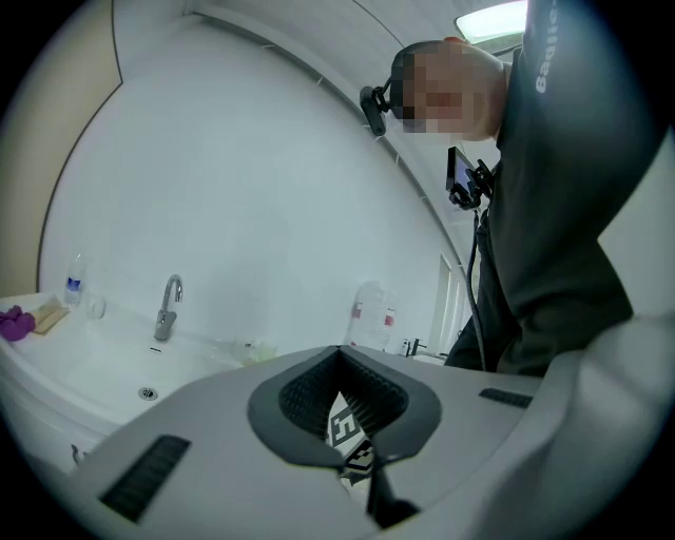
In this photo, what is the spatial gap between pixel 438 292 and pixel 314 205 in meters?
2.58

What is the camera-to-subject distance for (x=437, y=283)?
2304 mm

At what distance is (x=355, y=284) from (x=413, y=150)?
1711mm

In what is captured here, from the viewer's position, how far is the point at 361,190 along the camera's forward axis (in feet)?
3.80

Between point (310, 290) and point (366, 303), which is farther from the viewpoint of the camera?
point (366, 303)

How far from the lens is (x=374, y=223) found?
125.6 cm

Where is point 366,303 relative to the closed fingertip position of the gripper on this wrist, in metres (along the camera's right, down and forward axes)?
(0.181, 0.161, 0.898)

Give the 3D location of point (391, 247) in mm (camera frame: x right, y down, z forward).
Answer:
(501, -211, 1414)

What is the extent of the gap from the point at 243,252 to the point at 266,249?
0.360ft

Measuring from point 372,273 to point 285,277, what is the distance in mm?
700

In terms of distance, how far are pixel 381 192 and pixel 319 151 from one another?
0.68 metres

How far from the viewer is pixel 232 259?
2.041 ft

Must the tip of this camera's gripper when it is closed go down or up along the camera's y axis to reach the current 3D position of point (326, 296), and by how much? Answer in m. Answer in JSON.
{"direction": "down", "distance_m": 0.107}

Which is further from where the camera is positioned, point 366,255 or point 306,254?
point 366,255

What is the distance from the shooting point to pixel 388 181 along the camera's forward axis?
1.42m

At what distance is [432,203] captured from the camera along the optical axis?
1.93 metres

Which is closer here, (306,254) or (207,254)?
(207,254)

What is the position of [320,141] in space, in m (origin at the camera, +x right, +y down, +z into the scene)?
(-0.117, -0.876, 0.911)

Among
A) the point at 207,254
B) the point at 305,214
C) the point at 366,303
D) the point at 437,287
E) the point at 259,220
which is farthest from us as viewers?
the point at 437,287

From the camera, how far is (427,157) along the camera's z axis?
4.960 feet

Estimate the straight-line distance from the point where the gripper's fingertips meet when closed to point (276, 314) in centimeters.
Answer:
72.6

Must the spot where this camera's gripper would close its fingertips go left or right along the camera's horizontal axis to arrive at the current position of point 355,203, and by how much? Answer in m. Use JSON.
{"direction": "right", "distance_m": 0.130}

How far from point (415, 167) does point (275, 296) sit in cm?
193.0

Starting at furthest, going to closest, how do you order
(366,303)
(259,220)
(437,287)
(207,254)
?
(437,287)
(366,303)
(259,220)
(207,254)

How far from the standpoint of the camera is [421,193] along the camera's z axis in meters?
1.93

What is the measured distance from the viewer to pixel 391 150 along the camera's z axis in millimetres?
1478

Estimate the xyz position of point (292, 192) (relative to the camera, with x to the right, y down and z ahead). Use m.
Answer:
(-0.243, -0.426, 0.805)
